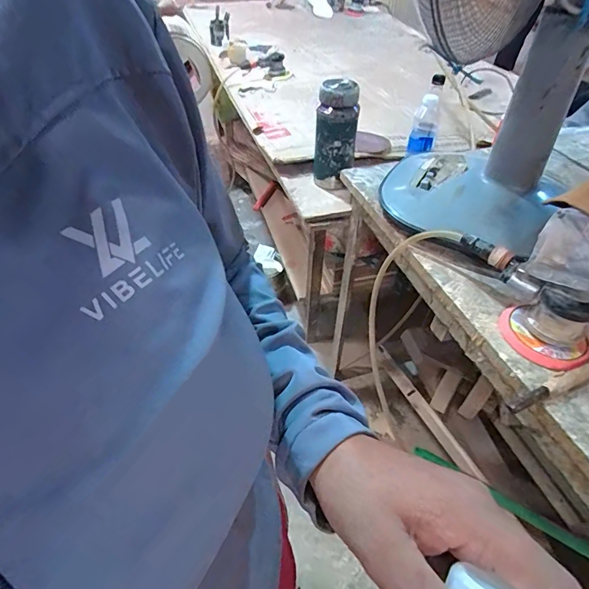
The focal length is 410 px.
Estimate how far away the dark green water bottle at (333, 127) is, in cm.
92.2
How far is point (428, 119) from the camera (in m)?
0.888
